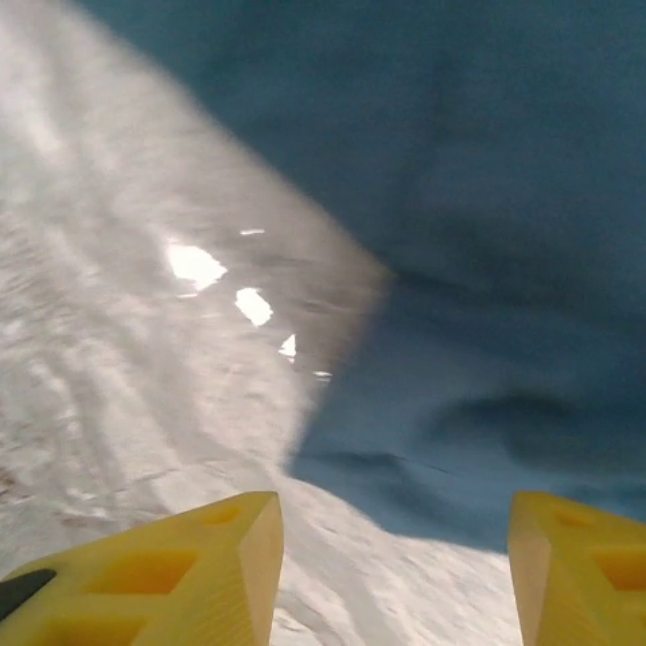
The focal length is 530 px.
With the gripper as reference, the shirt at (x=583, y=269) sits to the right.
The z-distance from the camera to the shirt at (x=583, y=269) is 11.3 centimeters.
In the wrist view, the vertical jog that puts the tool tip in line with the shirt at (x=583, y=269) is 3.3 centimeters up.
